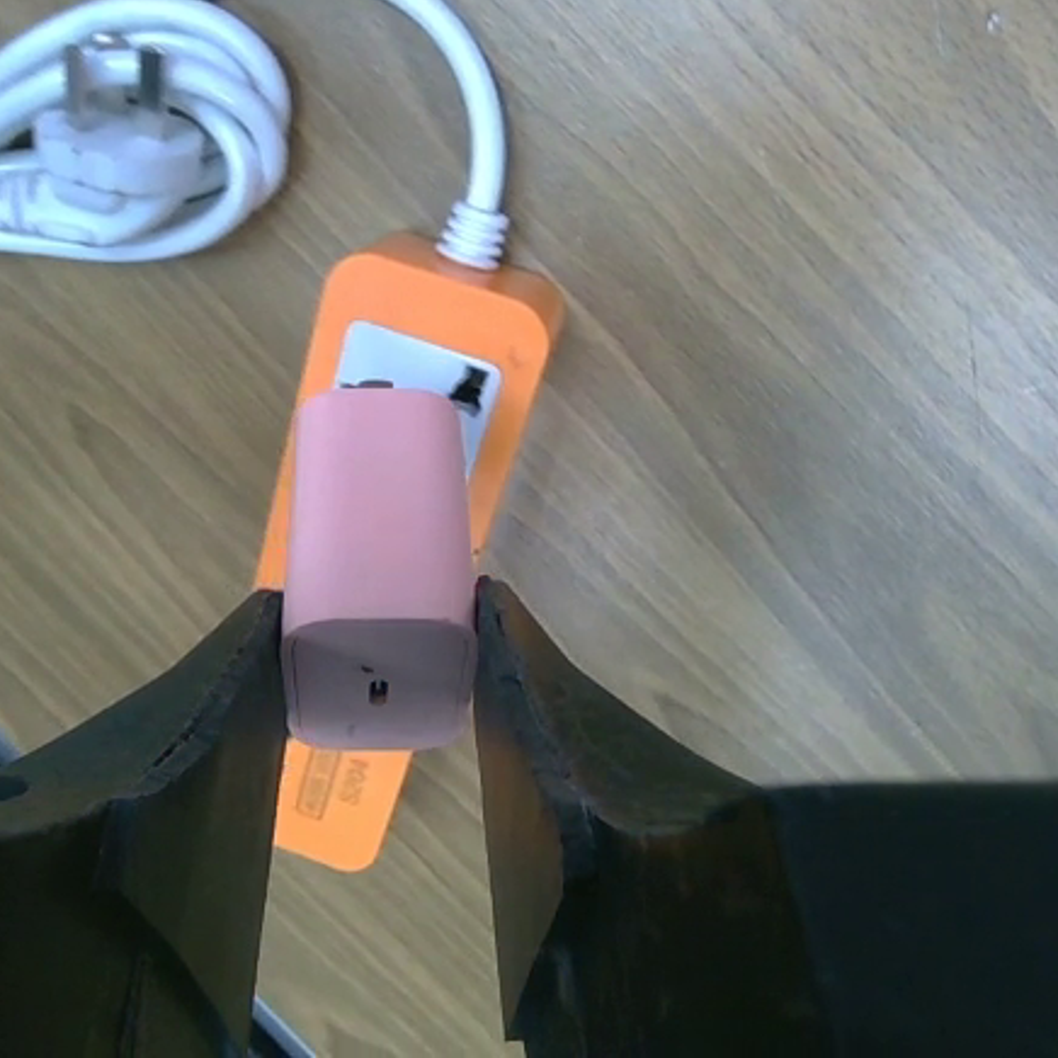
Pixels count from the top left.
<question>How far off is the orange power strip located at column 501, row 316 from whoever took this picture?</question>
<answer>about 19.3cm</answer>
<question>I'd like to know the width of the pink plug located at column 377, row 586.</question>
<answer>about 2.5cm</answer>
<question>Next: overall length of the pink plug located at column 377, row 586.</question>
<answer>about 5.5cm</answer>
<question>In this picture, how far from the camera is the pink plug located at column 377, row 586?</question>
<answer>about 12.7cm</answer>
